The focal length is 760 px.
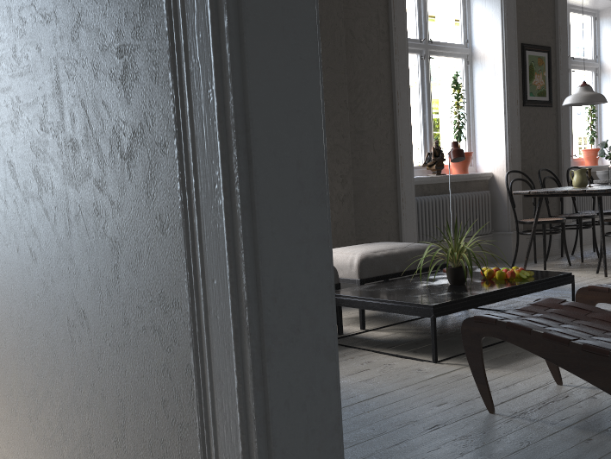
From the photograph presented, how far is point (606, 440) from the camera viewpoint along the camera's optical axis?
2.55m

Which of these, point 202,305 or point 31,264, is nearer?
point 202,305

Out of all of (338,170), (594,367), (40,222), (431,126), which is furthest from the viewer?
(431,126)

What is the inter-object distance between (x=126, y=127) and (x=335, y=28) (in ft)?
13.9

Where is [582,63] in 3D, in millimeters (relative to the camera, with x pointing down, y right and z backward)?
(-1964, 3287, -8967)

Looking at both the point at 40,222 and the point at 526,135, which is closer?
the point at 40,222

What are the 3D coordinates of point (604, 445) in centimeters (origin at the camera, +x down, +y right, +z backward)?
(73, 101, -251)

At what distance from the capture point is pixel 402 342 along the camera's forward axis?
14.0 ft

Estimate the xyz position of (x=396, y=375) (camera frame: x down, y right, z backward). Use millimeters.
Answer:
(690, 432, -3568)

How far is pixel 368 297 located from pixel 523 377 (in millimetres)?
1014

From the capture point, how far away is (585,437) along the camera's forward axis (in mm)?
2589

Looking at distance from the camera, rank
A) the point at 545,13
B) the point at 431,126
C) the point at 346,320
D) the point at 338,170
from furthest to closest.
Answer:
the point at 545,13, the point at 431,126, the point at 338,170, the point at 346,320

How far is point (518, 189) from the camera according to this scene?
751 centimetres

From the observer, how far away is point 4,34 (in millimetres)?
2190

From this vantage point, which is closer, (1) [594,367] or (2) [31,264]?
(2) [31,264]

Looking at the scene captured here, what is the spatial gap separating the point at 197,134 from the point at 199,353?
0.42m

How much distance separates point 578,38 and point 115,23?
15.5 m

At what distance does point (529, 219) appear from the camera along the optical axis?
282 inches

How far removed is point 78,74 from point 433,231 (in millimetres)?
5369

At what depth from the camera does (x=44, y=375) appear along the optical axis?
2.22 metres

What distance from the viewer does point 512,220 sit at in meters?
7.46

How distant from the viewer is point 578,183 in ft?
22.0

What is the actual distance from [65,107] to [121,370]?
2.17 ft
